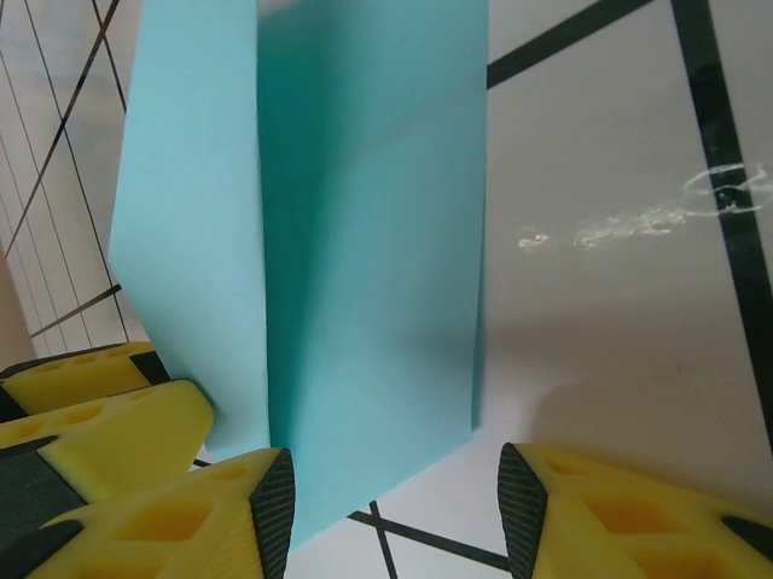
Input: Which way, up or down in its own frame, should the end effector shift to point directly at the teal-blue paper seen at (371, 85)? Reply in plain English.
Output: For pointing at the teal-blue paper seen at (371, 85), the required vertical shift in the tool frame is up.
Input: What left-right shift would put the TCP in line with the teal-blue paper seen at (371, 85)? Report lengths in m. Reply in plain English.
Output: The lateral shift required before the jaws line up with the teal-blue paper seen at (371, 85) is 0.005m to the left.
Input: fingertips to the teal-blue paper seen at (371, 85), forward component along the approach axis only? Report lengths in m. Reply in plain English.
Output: The remaining forward travel before the fingers are even with the teal-blue paper seen at (371, 85) is 0.045m.
